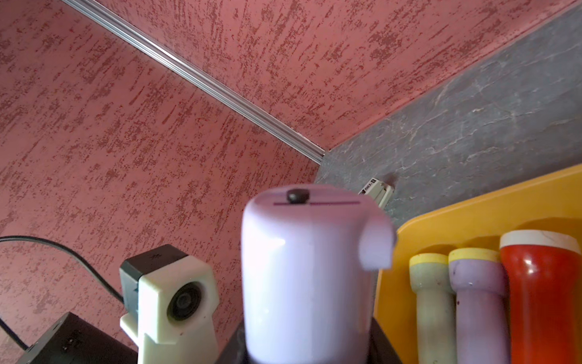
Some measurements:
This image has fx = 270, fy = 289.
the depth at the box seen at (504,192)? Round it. 0.21 m.
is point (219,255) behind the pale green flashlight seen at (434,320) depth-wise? Yes.
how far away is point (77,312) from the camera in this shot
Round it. 0.60 m.
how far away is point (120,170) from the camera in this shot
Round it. 0.68 m.
